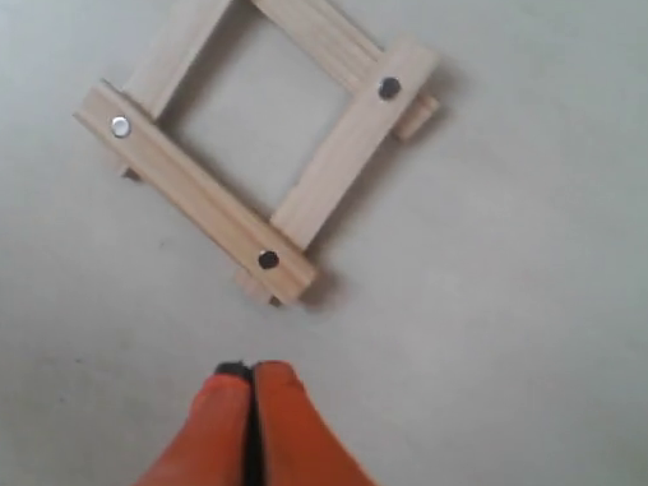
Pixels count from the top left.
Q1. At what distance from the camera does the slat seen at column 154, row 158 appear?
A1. 23.6 cm.

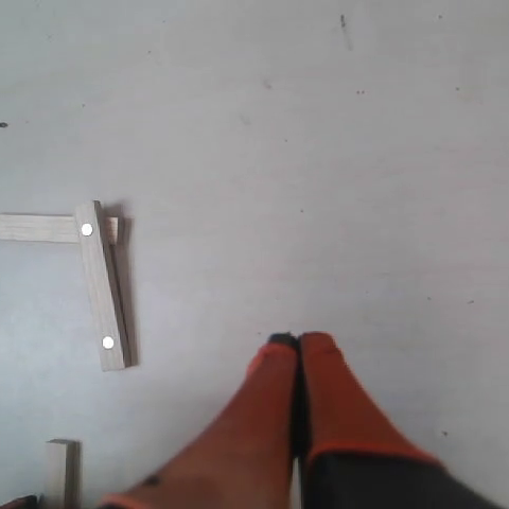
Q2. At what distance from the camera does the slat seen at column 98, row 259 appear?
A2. 33.9 cm.

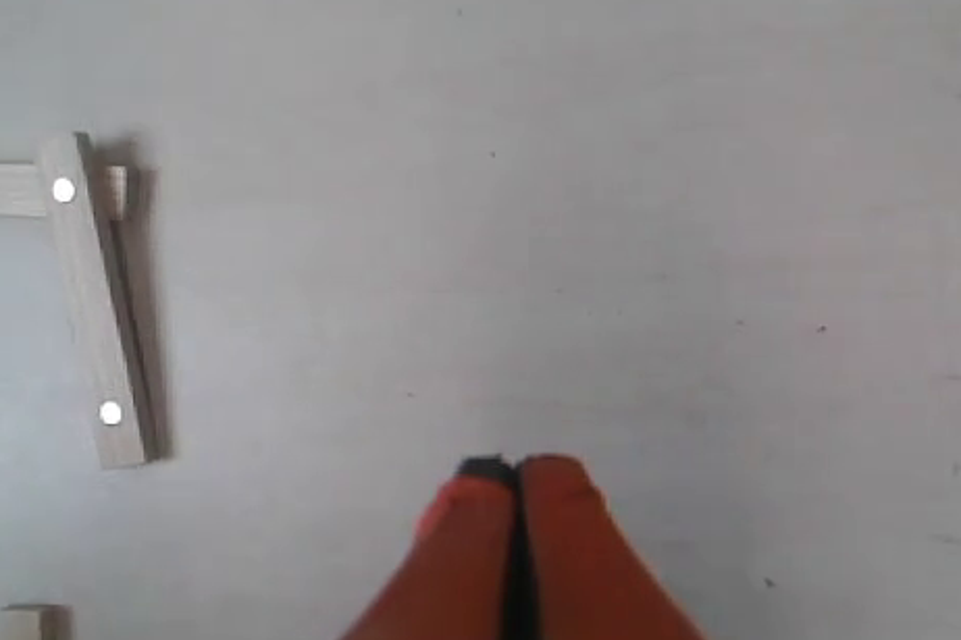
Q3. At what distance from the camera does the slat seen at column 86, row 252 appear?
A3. 33.4 cm.

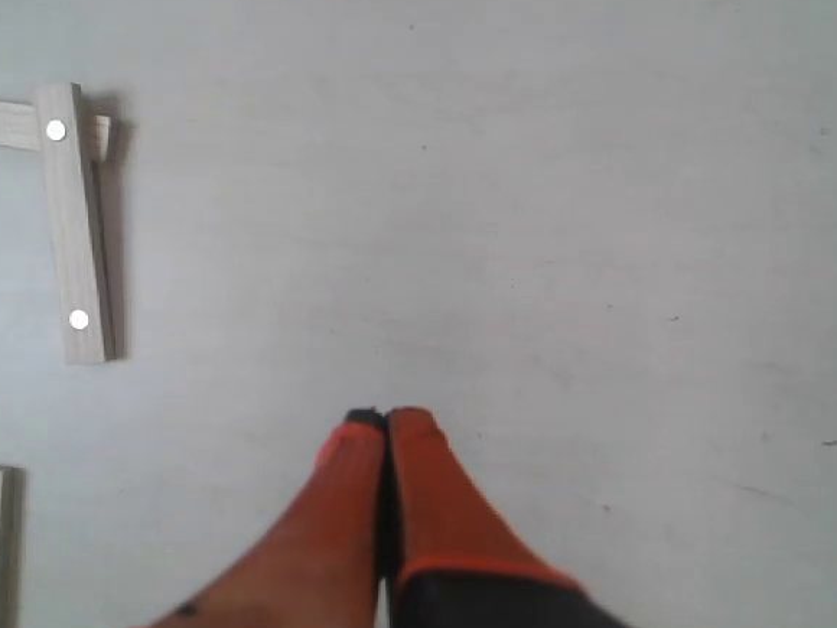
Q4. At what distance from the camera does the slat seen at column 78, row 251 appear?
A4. 28.1 cm.

